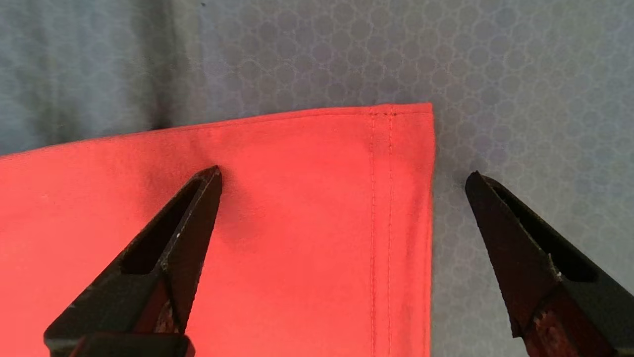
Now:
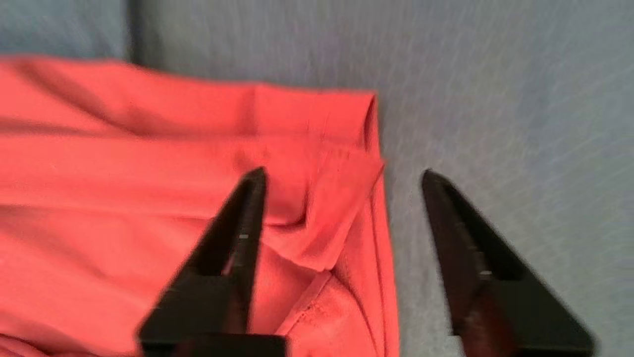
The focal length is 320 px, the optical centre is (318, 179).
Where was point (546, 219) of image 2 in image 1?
out of view
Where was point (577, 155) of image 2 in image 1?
out of view
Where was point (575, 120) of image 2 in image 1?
out of view
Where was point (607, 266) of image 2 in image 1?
out of view
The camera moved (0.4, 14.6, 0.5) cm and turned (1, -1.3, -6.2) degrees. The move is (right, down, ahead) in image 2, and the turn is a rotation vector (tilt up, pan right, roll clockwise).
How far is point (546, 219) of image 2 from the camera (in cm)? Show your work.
In image 1: out of view, so can't triangulate
Depth by eye: about 15.0 cm
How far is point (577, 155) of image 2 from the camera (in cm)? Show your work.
In image 1: out of view, so can't triangulate
Depth by eye: about 14.3 cm
